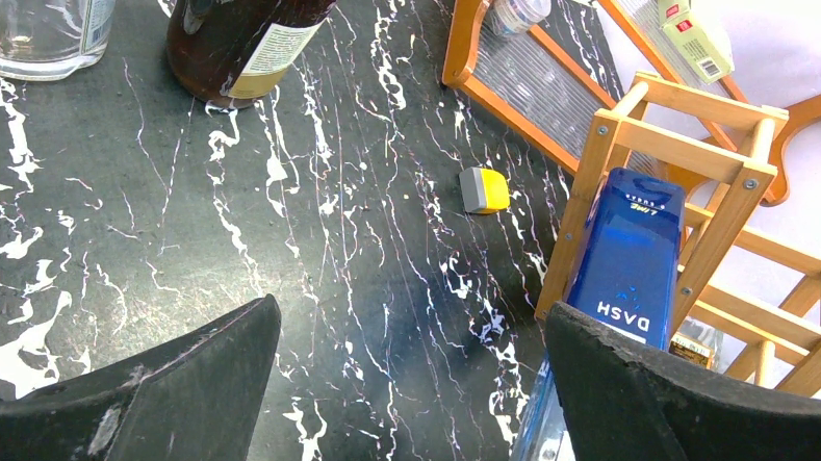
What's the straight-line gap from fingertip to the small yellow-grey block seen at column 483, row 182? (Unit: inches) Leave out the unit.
12.6
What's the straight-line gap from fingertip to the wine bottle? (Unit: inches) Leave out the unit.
7.9
